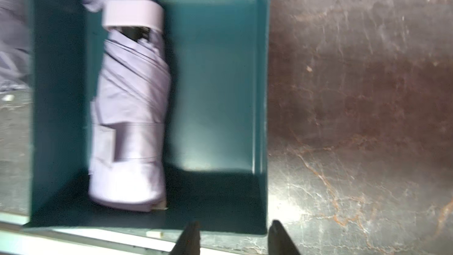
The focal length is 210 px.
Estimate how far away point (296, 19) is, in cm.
21.5
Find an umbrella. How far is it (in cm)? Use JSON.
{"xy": [129, 102], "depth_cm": 17.5}
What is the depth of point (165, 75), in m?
0.190
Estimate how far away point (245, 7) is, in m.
0.212
